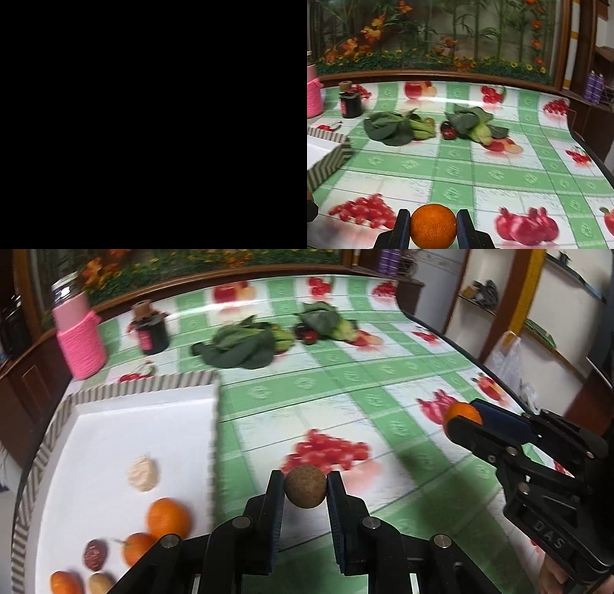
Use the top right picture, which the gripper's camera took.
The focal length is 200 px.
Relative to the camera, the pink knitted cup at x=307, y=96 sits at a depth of 41.7 cm.
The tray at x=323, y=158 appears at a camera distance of 22.4 cm.
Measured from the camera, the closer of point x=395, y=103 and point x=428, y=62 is point x=395, y=103.
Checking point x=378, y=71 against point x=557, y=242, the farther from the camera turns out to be point x=378, y=71.
